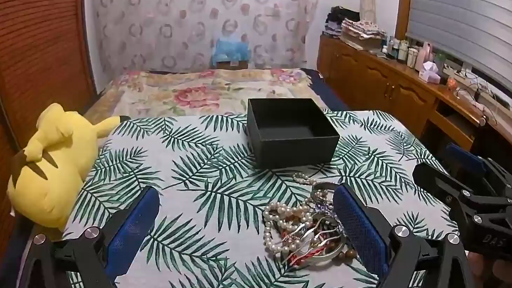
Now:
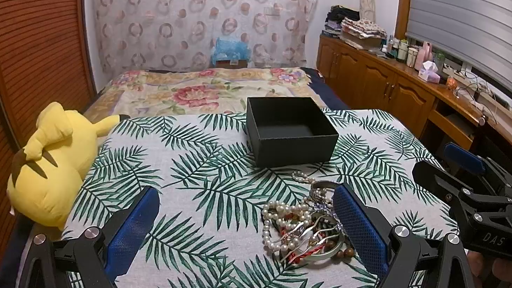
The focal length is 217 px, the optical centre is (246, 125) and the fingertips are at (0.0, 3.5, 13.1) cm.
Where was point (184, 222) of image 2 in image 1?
[185, 224]
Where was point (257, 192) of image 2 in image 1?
[258, 193]
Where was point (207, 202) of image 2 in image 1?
[208, 204]
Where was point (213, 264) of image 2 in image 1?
[214, 266]
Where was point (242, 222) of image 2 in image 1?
[243, 223]
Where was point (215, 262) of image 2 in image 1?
[216, 264]
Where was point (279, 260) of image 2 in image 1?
[281, 262]
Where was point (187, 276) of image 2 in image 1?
[188, 278]
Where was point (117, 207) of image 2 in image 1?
[117, 208]
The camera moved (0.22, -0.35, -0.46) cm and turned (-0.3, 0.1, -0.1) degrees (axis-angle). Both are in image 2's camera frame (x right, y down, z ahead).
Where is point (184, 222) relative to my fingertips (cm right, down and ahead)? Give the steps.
In image 1: (185, 224)
Lens distortion: too large to triangulate
Depth: about 23.9 cm
Right of the camera: about -7.6 cm
Down from the camera: about 11.9 cm
Offset = (right, down, depth) - fingertips = (-7.6, 11.9, 23.9) - (0.0, 3.5, 13.1) = (-7.6, 8.4, 10.8) cm
If I closed now, would that point be between the fingertips? no
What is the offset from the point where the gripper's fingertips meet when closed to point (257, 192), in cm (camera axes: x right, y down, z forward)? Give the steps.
In image 1: (258, 193)
Lens distortion: small
Corrected for the turn = (258, 193) rotated by (0.3, -0.1, 0.1) degrees = (257, 192)
Disparity in x = 257 - 257 = 0 px, too small to triangulate
Depth: about 28.9 cm
Right of the camera: about 1.5 cm
Down from the camera: about 9.2 cm
Offset = (right, down, depth) - fingertips = (1.5, 9.2, 28.9) - (0.0, 3.5, 13.1) = (1.5, 5.7, 15.8) cm
If I closed now, would that point be between the fingertips? no
